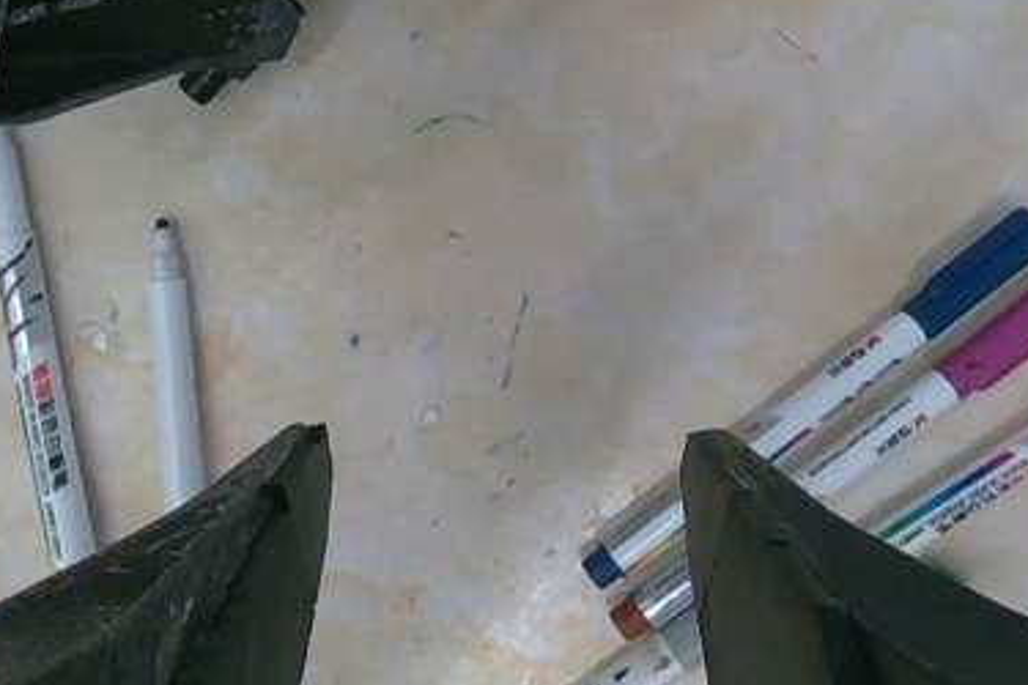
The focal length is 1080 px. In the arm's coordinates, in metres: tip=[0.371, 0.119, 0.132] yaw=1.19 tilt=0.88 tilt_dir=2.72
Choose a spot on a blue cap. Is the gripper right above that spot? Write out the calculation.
Blue cap: at (1021, 237)
Going straight down, the gripper lands at: (494, 383)
Gap right in the image ≈ 0.127 m
Gap up in the image ≈ 0.037 m
Image right, in the arm's axes = (cos(yaw), sin(yaw)) = (cos(1.19), sin(1.19)) = (0.372, 0.928)
Image up, in the arm's axes = (-sin(yaw), cos(yaw)) = (-0.928, 0.372)
Move = gap right * image right + gap up * image up = 0.127 * (0.372, 0.928) + 0.037 * (-0.928, 0.372) = (0.013, 0.132) m
Goal = tip + move = (0.371, 0.119) + (0.013, 0.132) = (0.384, 0.251) m
Length of the move = sqrt(0.013^2 + 0.132^2) = 0.133 m
Lined up (within 0.02 m)? 0.133 >= 0.02, so no
